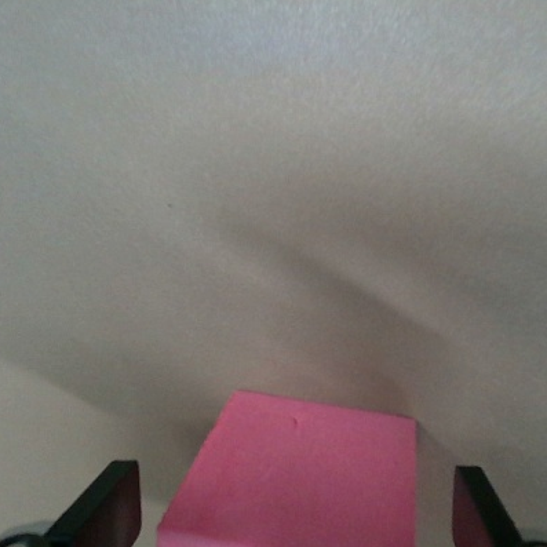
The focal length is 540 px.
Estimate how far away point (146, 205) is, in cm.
15.6
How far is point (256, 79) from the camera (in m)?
0.139
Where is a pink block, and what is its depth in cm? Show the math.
Location: (288, 520)
Opposite edges: (171, 503), (414, 503)
Size in the image = 414 − 171 = 243 px
Real size ≈ 6.1 cm
Distance from the camera = focal length × real size ÷ size in the image = 540 × 6.1 ÷ 243 = 13.6 cm
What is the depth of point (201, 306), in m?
0.165
